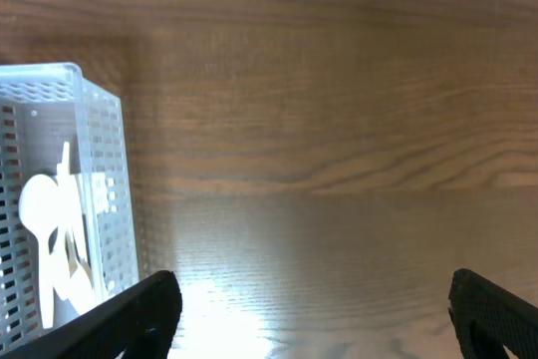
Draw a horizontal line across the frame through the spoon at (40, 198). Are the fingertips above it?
no
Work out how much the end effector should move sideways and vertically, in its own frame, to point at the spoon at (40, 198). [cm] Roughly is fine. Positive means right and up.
[-29, -9]
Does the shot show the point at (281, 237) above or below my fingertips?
above
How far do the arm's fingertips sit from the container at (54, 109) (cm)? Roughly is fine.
39
